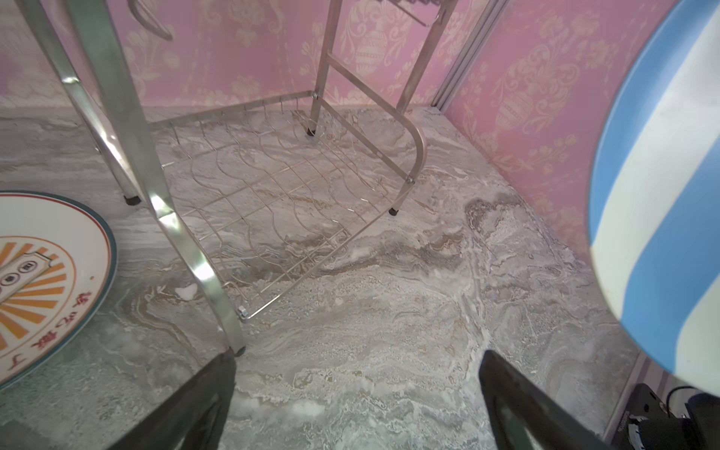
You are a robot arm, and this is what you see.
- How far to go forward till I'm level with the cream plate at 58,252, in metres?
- Approx. 0.159 metres.
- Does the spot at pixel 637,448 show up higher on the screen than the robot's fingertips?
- No.
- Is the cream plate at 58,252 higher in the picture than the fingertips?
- Yes.
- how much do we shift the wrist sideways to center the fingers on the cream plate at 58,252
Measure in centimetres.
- I'd say 31.2 centimetres to the left.
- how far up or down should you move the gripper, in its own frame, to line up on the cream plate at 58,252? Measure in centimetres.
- Move 5.8 centimetres down.
